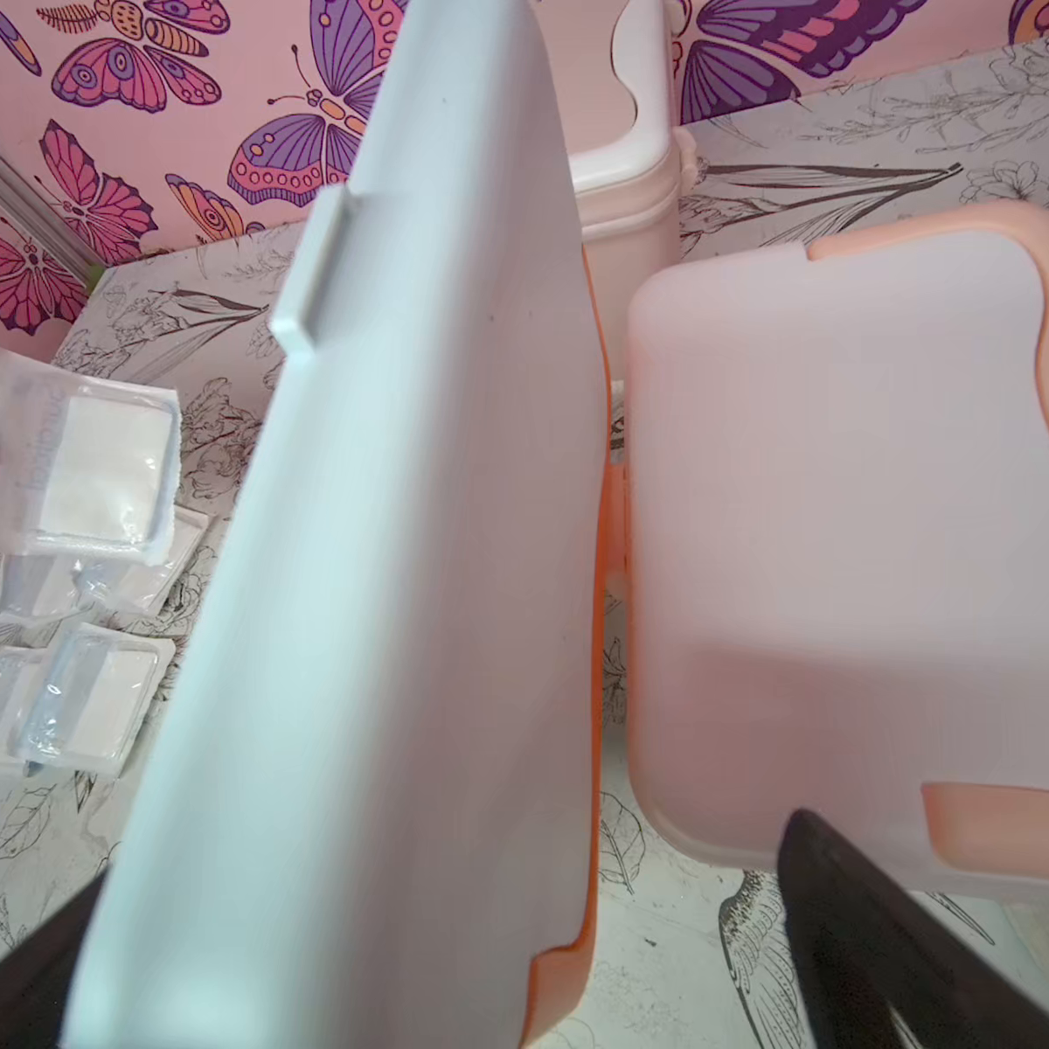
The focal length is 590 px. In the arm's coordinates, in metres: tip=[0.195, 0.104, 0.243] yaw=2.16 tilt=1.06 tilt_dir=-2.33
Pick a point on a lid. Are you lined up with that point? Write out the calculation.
Lid: pixel (371, 621)
Going straight down, the gripper lands at: (485, 850)
Offset right in the picture ≈ 0.003 m
Offset up in the picture ≈ 0.020 m
Picture right, in the arm's axes = (cos(yaw), sin(yaw)) = (cos(2.16), sin(2.16)) = (-0.556, 0.831)
Picture up, in the arm's axes = (-sin(yaw), cos(yaw)) = (-0.831, -0.556)
Move = offset right * picture right + offset up * picture up = 0.003 * (-0.556, 0.831) + 0.020 * (-0.831, -0.556) = (-0.018, -0.009) m
Goal = tip + move = (0.195, 0.104) + (-0.018, -0.009) = (0.177, 0.095) m
Distance to move = sqrt((-0.018)^2 + (-0.009)^2) = 0.02012 m
Lined up (within 0.02 m)? 0.02012 >= 0.02, so no
